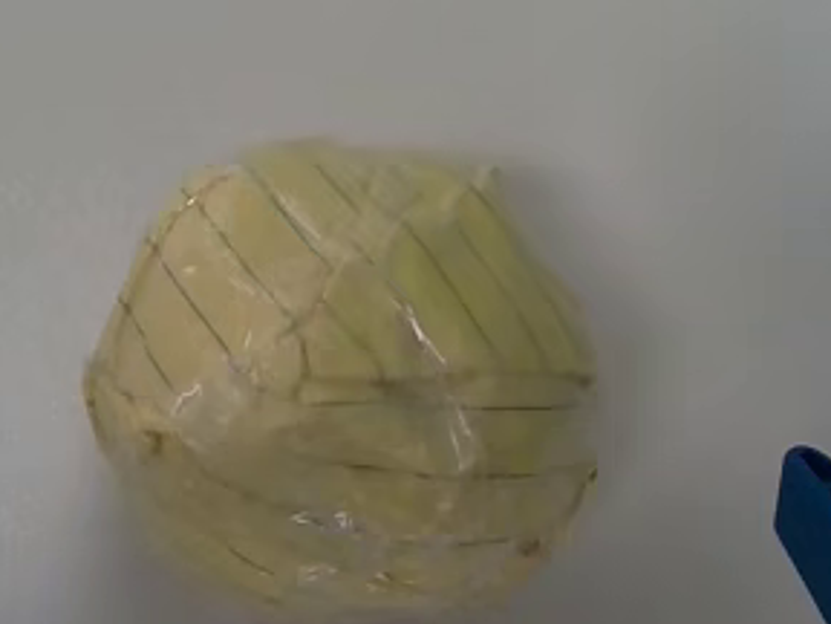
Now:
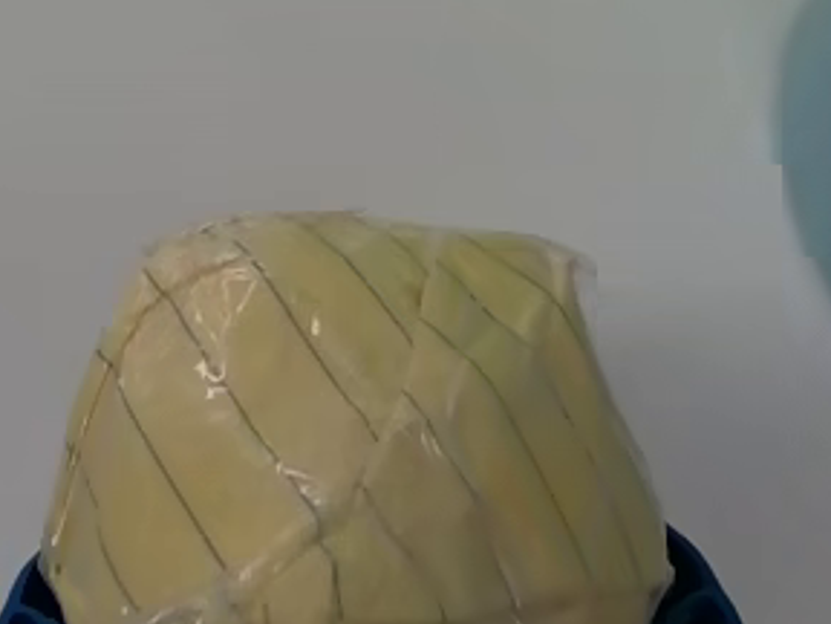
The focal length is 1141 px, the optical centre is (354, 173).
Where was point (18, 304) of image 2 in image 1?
[156, 217]
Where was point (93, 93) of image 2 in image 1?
out of view
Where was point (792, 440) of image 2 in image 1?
out of view
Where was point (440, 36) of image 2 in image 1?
out of view
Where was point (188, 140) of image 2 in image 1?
out of view
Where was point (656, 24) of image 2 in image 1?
out of view
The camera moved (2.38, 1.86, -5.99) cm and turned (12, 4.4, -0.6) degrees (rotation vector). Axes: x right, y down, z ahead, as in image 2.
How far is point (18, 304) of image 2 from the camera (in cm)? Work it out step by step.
Same point in image 1: (156, 217)
Lens distortion: small
Corrected for the turn = (156, 217) rotated by (-12, -4.4, 0.6) degrees = (55, 462)
Shift in y = 462 - 304 = 158 px
Pixels from centre = 462 - 173 = 289 px
Depth = (focal length * move down - pixels from centre * move ahead) / shift = (1141 * 1.86 - 289 * (-5.99)) / 158 = (2122.26 - (-1731.11)) / 158 = 3853.37 / 158 = 24.4 cm
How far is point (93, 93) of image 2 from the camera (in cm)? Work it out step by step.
Same point in image 1: out of view, so can't triangulate
Estimated depth: about 26.6 cm
